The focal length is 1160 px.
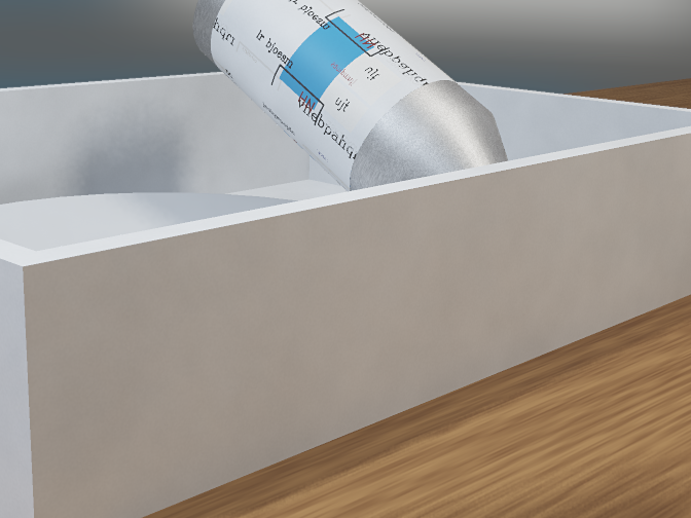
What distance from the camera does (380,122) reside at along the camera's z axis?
492 millimetres

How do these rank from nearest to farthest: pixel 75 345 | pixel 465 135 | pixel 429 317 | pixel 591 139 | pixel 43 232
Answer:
pixel 75 345
pixel 429 317
pixel 465 135
pixel 43 232
pixel 591 139

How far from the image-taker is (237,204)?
59.0cm

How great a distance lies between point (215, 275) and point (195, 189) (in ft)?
1.24

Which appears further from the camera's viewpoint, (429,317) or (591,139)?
(591,139)

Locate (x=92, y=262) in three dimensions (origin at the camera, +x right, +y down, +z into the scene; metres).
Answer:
(-0.061, 0.001, 0.279)

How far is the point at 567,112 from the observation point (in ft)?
2.01

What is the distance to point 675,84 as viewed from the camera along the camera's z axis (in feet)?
4.59

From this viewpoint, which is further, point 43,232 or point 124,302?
point 43,232

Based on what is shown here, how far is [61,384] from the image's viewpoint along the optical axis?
27.9 centimetres

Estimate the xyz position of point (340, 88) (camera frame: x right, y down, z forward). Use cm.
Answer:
(-0.2, -7.4, 50.4)

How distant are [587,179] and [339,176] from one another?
4.72 inches

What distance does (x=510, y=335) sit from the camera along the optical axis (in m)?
0.42

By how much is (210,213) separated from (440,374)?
8.72 inches

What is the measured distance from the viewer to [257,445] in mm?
335

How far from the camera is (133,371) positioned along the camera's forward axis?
295 mm

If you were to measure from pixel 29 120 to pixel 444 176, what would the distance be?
28.5 cm
